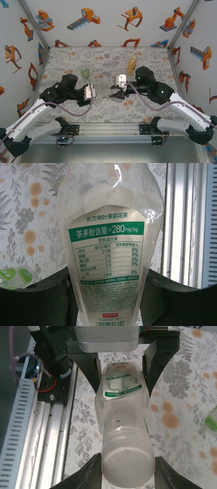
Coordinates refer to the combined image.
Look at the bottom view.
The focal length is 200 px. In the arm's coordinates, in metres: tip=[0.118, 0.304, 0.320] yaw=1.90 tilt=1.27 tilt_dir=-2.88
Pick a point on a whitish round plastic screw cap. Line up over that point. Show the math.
Whitish round plastic screw cap: at (127, 465)
Where the gripper would land: (129, 460)
Gap right in the picture ≈ -0.003 m
Gap up in the picture ≈ -0.006 m
Picture right, in the arm's axes = (cos(yaw), sin(yaw)) = (cos(1.90), sin(1.90)) = (-0.323, 0.946)
Picture up, in the arm's axes = (-sin(yaw), cos(yaw)) = (-0.946, -0.323)
Move = gap right × picture right + gap up × picture up = -0.003 × (-0.323, 0.946) + (-0.006) × (-0.946, -0.323) = (0.007, -0.001) m
Target = tip + move = (0.118, 0.304) + (0.007, -0.001) = (0.125, 0.303) m
Length of the move = √(0.007² + (-0.001)²) = 0.007 m
Already lined up (within 0.02 m)? 0.007 < 0.02, so yes
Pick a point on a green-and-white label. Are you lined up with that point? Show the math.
Green-and-white label: at (122, 383)
Where the gripper would land: (129, 460)
Gap right in the picture ≈ 0.000 m
Gap up in the picture ≈ 0.096 m
Picture right, in the arm's axes = (cos(yaw), sin(yaw)) = (cos(1.90), sin(1.90)) = (-0.323, 0.946)
Picture up, in the arm's axes = (-sin(yaw), cos(yaw)) = (-0.946, -0.323)
Move = gap right × picture right + gap up × picture up = 0.000 × (-0.323, 0.946) + 0.096 × (-0.946, -0.323) = (-0.091, -0.031) m
Target = tip + move = (0.118, 0.304) + (-0.091, -0.031) = (0.027, 0.273) m
Length of the move = √((-0.091)² + (-0.031)²) = 0.096 m
Lined up (within 0.02 m)? 0.096 ≥ 0.02, so no
